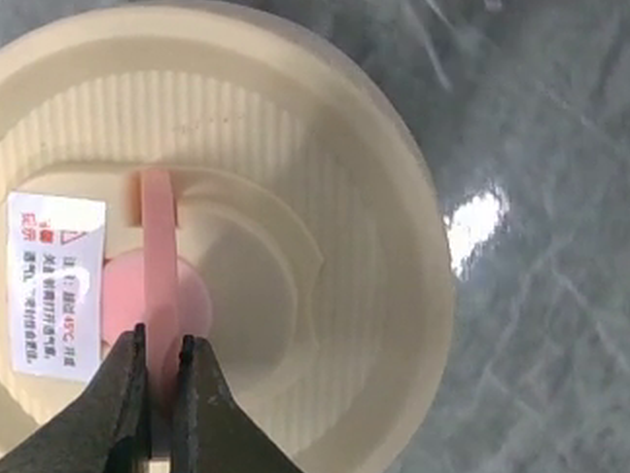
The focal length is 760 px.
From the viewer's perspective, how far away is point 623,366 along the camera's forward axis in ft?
0.72

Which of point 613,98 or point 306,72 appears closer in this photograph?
point 306,72

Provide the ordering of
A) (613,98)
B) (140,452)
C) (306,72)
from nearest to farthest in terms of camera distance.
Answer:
(140,452) → (306,72) → (613,98)

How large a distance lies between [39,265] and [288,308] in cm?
5.2

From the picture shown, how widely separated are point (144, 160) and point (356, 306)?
0.164 feet

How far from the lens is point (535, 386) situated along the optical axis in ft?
0.73

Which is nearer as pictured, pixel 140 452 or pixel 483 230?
pixel 140 452

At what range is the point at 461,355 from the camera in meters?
0.22

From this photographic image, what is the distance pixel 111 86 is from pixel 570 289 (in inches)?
5.33

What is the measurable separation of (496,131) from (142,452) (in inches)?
5.66

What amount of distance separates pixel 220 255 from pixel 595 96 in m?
0.11

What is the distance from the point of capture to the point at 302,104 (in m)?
0.14

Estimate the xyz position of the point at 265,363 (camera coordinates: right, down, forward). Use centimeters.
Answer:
(-1.0, 2.5, 15.0)

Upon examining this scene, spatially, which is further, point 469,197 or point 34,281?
point 469,197

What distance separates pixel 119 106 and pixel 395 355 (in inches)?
2.82

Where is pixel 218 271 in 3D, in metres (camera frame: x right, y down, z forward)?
(-0.019, 0.007, 0.146)

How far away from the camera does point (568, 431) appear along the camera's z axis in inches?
8.96

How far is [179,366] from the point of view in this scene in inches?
4.86

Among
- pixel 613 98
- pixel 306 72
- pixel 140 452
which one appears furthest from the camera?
pixel 613 98

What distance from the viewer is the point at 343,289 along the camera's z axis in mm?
149

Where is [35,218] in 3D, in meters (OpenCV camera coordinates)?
(-0.056, -0.004, 0.148)

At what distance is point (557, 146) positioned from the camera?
0.20 m

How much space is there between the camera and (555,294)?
21.5 centimetres
